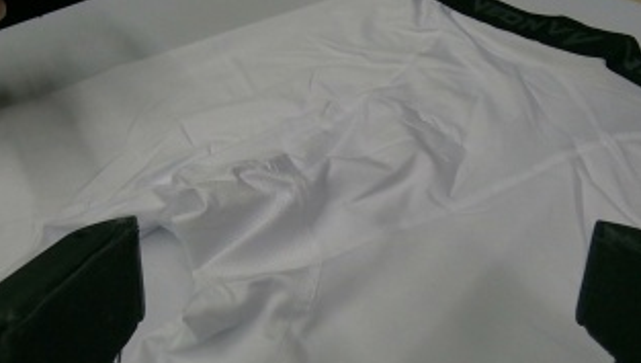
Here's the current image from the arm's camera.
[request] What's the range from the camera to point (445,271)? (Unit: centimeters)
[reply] That's 20.3 cm.
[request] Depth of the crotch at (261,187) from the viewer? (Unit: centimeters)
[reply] It's about 22.0 cm away.
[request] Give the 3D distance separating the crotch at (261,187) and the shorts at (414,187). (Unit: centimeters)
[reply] roughly 8.2 cm
